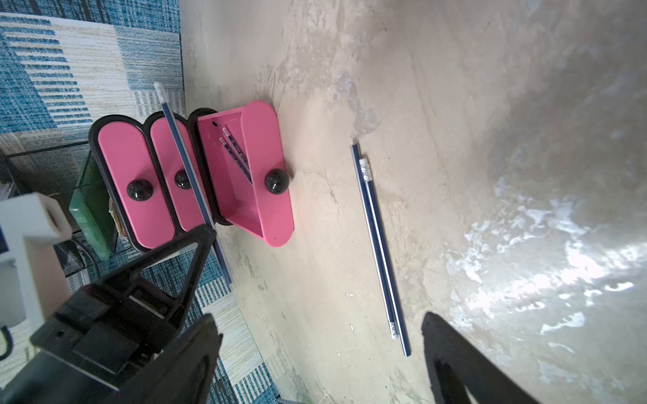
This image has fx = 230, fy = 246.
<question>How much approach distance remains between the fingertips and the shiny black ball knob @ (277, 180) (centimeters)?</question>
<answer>19.6 cm along the approach axis.</answer>
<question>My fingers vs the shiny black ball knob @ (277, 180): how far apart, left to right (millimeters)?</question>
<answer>Best guess: 54 mm left.</answer>
